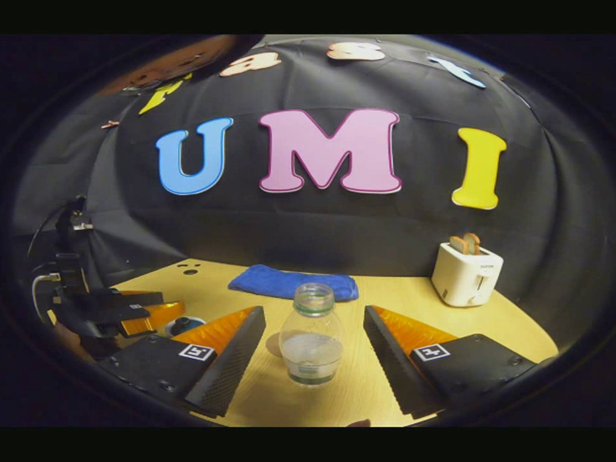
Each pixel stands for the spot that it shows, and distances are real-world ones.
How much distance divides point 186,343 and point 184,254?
2.568 ft

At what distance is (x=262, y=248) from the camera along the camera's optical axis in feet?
1.98

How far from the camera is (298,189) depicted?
1.662 ft

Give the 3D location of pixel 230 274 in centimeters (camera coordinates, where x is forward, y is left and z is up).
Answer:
(59.8, 26.0, -15.9)

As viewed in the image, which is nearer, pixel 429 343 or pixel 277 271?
pixel 429 343

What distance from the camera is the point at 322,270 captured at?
595 millimetres

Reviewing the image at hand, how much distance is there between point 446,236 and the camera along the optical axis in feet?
1.55

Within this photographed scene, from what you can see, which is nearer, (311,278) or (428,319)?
(428,319)

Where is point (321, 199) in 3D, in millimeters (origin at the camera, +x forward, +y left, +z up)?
(507, -36, 95)

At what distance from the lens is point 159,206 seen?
0.57 meters

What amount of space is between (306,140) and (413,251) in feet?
1.52

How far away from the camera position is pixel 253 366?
0.748 feet

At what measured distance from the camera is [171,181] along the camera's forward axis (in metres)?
0.56

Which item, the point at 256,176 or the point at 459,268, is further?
the point at 256,176

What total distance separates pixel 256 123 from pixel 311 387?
670mm

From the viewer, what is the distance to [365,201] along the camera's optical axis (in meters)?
0.49

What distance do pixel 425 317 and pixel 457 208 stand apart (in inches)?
14.06

